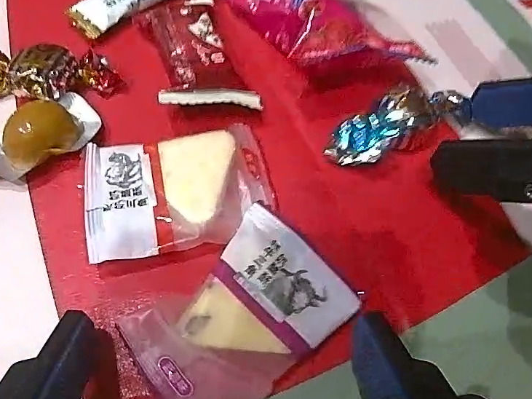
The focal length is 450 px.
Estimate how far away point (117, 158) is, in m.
0.141
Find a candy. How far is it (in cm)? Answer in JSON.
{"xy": [201, 76], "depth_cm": 14.8}
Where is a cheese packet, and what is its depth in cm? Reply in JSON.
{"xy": [214, 352], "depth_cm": 11.4}
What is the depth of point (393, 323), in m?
0.127
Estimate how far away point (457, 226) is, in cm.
14.1
